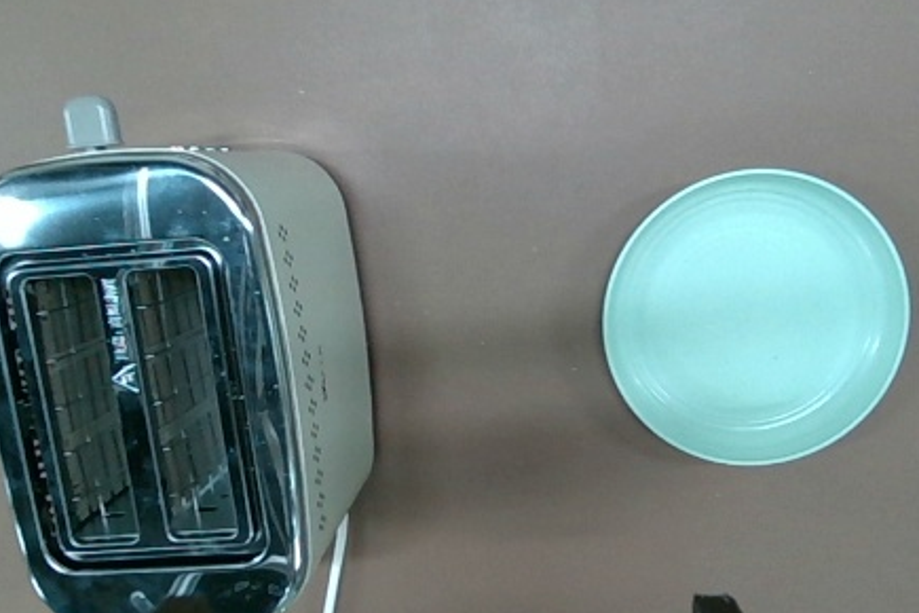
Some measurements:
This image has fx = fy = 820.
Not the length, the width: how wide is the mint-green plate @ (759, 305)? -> Around 19.9 cm across.
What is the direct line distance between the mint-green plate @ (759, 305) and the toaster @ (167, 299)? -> They're about 36.9 cm apart.
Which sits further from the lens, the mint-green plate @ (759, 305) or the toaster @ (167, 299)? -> The mint-green plate is farther.
